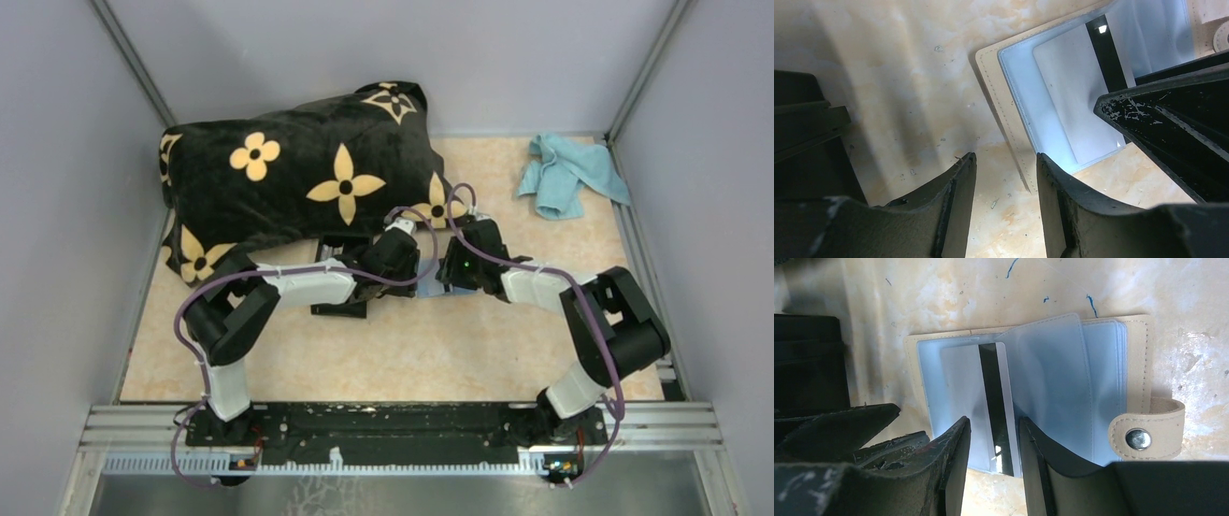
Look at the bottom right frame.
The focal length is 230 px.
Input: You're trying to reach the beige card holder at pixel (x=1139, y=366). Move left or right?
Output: right
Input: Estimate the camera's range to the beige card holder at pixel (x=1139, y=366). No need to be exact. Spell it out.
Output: one hundred sixteen millimetres
